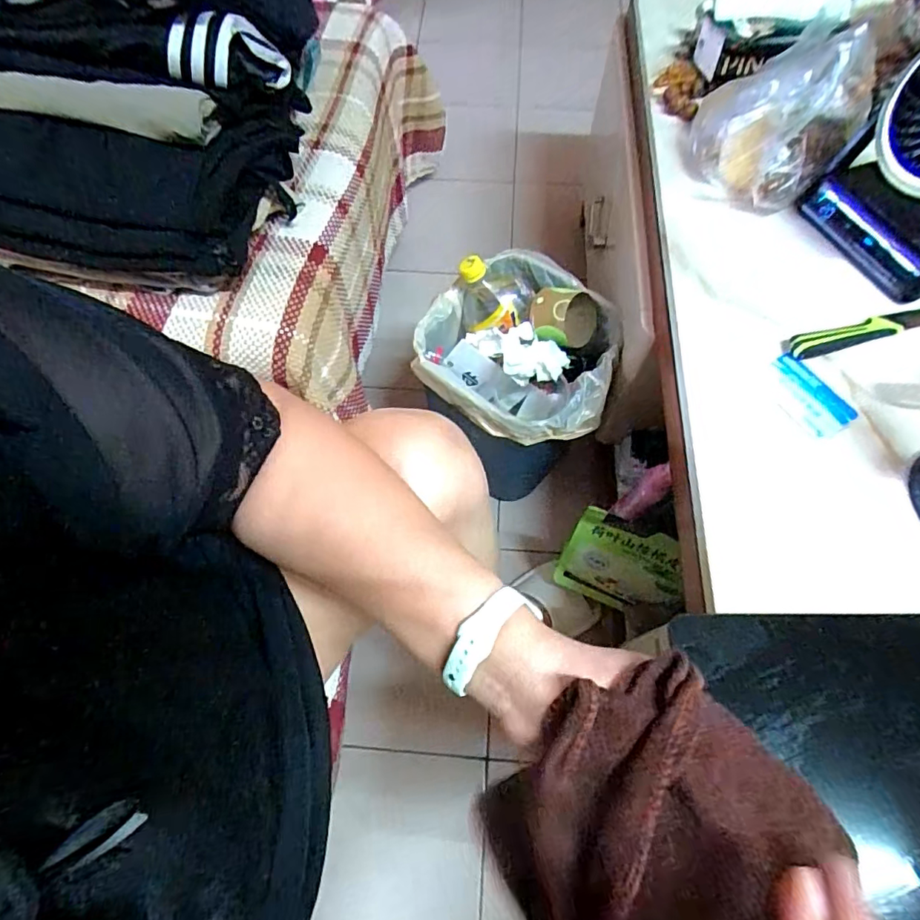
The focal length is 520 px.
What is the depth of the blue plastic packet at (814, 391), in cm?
48.0
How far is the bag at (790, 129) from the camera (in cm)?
53.8
